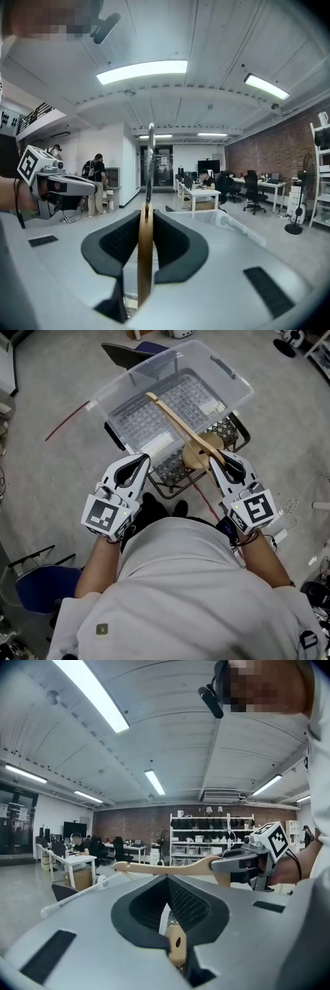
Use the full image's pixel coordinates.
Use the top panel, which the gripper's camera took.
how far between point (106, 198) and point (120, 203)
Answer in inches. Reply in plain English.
Measured in 3D, the distance from point (106, 198) to point (120, 203) is 21in.

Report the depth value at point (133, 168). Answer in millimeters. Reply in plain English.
Point (133, 168) appears at a camera distance of 3922mm.

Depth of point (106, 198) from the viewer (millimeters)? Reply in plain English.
The camera is separated from point (106, 198) by 2385mm.

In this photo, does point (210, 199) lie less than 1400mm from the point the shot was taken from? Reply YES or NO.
NO

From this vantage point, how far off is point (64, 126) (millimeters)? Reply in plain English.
Point (64, 126) has a depth from the camera of 2309mm.

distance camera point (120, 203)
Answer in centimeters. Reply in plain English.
The distance between the lens and point (120, 203) is 278cm.

